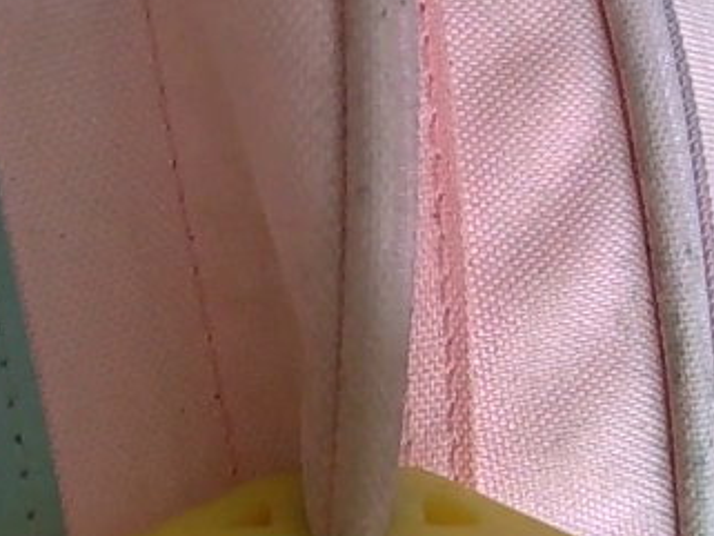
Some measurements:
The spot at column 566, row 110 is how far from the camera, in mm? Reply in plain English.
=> The spot at column 566, row 110 sits about 104 mm away.
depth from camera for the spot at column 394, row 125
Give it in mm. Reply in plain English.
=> Depth: 79 mm.
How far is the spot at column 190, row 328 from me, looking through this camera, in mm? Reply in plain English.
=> Somewhere near 96 mm.
